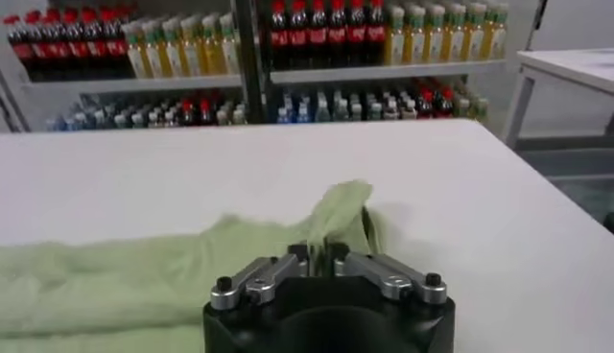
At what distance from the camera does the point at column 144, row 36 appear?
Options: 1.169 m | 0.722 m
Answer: 1.169 m
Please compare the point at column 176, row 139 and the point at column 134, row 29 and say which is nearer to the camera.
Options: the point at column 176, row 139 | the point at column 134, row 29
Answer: the point at column 176, row 139
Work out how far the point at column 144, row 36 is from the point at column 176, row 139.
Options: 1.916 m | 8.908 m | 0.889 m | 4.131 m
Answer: 0.889 m
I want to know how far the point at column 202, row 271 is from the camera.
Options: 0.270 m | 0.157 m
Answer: 0.270 m
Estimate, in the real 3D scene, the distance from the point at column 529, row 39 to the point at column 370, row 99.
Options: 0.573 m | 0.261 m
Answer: 0.573 m
